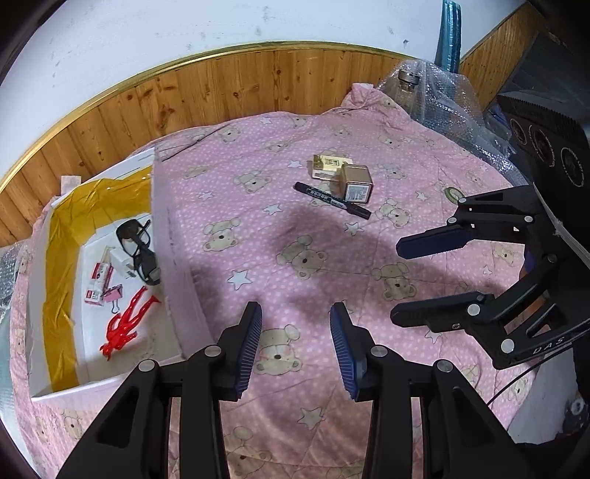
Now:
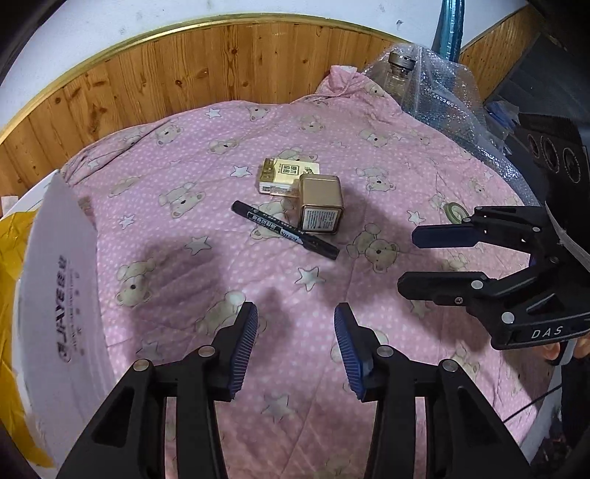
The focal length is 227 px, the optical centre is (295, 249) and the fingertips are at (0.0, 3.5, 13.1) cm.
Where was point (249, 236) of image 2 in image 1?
[309, 204]
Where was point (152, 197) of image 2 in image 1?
[227, 179]
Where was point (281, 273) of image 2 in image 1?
[334, 225]
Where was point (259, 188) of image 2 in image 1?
[312, 174]
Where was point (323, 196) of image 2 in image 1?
[359, 177]
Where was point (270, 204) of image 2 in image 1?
[320, 185]
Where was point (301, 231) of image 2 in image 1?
[344, 201]
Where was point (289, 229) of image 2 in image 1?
[337, 199]
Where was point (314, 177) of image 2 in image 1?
[351, 165]
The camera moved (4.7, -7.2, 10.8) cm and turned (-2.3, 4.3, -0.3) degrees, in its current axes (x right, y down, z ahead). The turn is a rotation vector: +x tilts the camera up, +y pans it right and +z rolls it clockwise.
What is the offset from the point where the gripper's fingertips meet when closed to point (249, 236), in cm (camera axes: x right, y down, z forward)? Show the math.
In image 1: (309, 204)
Lens distortion: small
Without the rotation = (309, 204) rotated by (2.3, -4.3, 0.3) degrees = (292, 195)
Shift in x = 292 − 249 = 43 px
Pixels from centre = 292 − 295 = -3 px
Depth = (focal length × move right − pixels from centre × move ahead) / shift = (227 × 4.7 − (-3) × 10.8) / 43 = (1066.9 − (-32.4)) / 43 = 1099.3 / 43 = 25.6 cm
Right of the camera = (x − centre x) × depth / focal length = (249 − 295) × 25.6 / 227 = -5.2 cm
Down from the camera = (y − centre y) × depth / focal length = (236 − 249) × 25.6 / 227 = -1.5 cm
Offset = (right, down, depth) − fingertips = (-5.2, -1.5, 25.6) − (0.0, 3.5, 13.1) = (-5.2, -5.0, 12.5) cm
If I closed now, would that point be between the fingertips? no
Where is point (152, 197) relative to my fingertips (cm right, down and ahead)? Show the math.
In image 1: (227, 179)
Lens distortion: too large to triangulate
Depth ≈ 26.8 cm
Right of the camera ≈ -20.2 cm
Down from the camera ≈ -7.4 cm
Offset = (right, down, depth) − fingertips = (-20.2, -7.4, 26.8) − (0.0, 3.5, 13.1) = (-20.2, -10.9, 13.7) cm
If I closed now, would that point be between the fingertips? no
